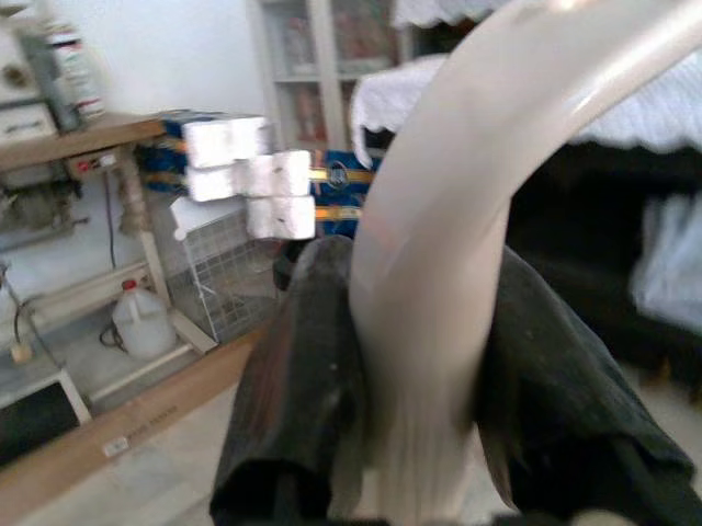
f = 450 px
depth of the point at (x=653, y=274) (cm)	60.7
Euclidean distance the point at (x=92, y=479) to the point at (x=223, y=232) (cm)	63.0
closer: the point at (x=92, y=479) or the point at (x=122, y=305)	point at (x=92, y=479)
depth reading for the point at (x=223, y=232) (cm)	117.6
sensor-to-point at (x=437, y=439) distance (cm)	7.0
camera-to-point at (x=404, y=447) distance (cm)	7.0
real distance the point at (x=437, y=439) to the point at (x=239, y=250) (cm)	120.8
